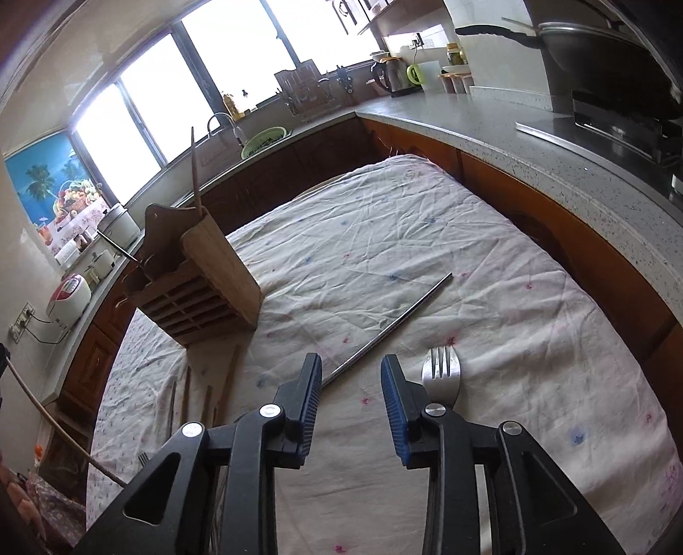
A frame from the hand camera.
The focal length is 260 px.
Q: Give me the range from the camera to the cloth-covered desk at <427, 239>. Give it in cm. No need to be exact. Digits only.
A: 29
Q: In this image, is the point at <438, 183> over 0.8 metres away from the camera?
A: no
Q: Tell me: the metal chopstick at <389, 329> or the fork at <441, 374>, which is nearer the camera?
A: fork
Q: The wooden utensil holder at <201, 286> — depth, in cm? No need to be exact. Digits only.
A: 25
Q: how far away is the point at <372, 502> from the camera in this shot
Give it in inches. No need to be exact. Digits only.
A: 5
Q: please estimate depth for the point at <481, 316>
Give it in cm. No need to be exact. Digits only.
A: 20
